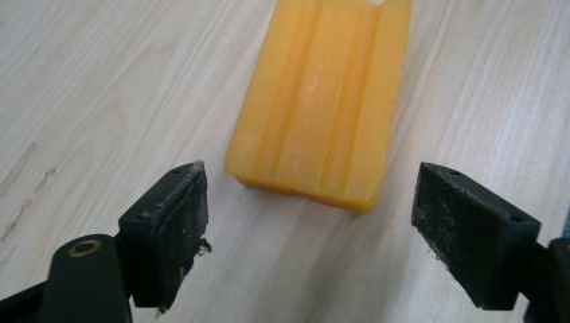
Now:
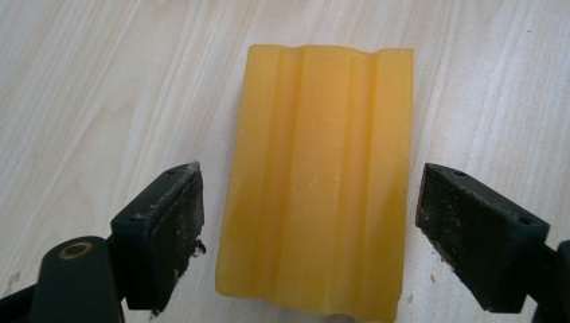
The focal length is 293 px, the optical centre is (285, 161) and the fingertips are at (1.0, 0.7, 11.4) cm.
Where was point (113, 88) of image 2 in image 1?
[161, 31]
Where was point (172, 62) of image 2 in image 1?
[214, 16]
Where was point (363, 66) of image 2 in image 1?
[369, 17]
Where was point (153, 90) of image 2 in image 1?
[194, 36]
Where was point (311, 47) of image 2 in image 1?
out of view
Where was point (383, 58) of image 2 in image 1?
[386, 7]
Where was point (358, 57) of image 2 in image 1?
[366, 6]
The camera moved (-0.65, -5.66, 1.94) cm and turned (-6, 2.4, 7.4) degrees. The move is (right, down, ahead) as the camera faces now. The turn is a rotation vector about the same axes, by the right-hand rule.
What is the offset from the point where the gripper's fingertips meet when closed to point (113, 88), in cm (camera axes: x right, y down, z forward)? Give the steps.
In image 1: (161, 31)
Lens distortion: small
With the camera's turn undone = (161, 31) rotated by (6, -2.4, -7.4) degrees = (120, 9)
Shift in y = 9 − 88 = -79 px
Pixels from centre = 9 − 161 = -152 px
Depth = (focal length × move down − pixels from centre × move ahead) / shift = (293 × (-5.66) − (-152) × 1.94) / (-79) = (-1658.38 − (-294.88)) / (-79) = -1363.5 / (-79) = 17.3 cm
Right of the camera ≈ -10.3 cm
Down from the camera ≈ -4.4 cm
From the fingertips = (right, down, depth) − fingertips = (-10.3, -4.4, 17.3) − (1.0, 0.7, 11.4) = (-11.3, -5.1, 5.9) cm
Between the fingers? no
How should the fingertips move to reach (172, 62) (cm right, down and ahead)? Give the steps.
In image 1: (214, 16)
Lens distortion: small
With the camera's turn undone = (214, 16) rotated by (6, -2.4, -7.4) degrees = (175, -14)
Shift in y = -14 − 62 = -76 px
Pixels from centre = -14 − 161 = -175 px
Depth = (focal length × move down − pixels from centre × move ahead) / shift = (293 × (-5.66) − (-175) × 1.94) / (-76) = (-1658.38 − (-339.5)) / (-76) = -1318.88 / (-76) = 17.4 cm
Right of the camera = (x − centre x) × depth / focal length = (172 − 285) × 17.4 / 293 = -6.7 cm
Down from the camera = (y − centre y) × depth / focal length = (62 − 161) × 17.4 / 293 = -5.9 cm
From the fingertips = (right, down, depth) − fingertips = (-6.7, -5.9, 17.4) − (1.0, 0.7, 11.4) = (-7.7, -6.6, 6.0) cm
Between the fingers? no
